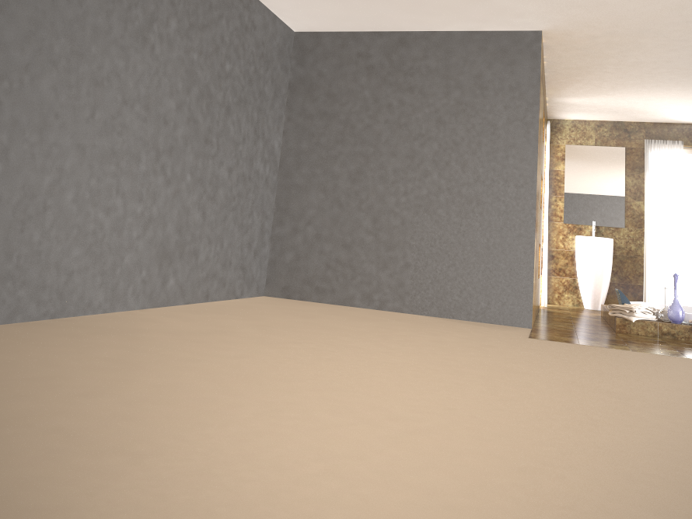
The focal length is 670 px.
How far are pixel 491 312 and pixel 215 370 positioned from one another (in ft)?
11.1

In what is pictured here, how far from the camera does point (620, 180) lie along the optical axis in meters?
8.95

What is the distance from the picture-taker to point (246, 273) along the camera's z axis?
5.89 m

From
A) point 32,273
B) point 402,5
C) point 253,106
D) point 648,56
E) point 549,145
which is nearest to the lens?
point 32,273

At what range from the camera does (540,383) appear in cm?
317

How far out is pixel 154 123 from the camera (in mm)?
4268

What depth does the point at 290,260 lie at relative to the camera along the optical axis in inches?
245

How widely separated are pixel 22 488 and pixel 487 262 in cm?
465

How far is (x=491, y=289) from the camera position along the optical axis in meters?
5.71

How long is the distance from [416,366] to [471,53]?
3420 mm

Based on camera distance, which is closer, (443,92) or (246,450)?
(246,450)

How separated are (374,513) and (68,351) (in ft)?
5.91

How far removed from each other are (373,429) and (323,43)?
187 inches

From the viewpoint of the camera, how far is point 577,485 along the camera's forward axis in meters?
1.80

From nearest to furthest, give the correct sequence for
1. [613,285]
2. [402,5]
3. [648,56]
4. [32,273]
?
[32,273] → [402,5] → [648,56] → [613,285]

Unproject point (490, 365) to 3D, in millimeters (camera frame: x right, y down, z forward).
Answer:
(717, 508, 3543)

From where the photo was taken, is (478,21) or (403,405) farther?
(478,21)

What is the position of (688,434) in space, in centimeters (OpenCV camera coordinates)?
(116, 57, 246)

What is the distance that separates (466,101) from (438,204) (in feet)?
3.08

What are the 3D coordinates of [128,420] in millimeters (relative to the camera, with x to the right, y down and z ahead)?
(-588, 422, 1981)

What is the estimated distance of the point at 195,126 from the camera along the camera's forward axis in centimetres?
475

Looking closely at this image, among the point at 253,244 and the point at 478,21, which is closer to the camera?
the point at 478,21

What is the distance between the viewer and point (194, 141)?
4772mm
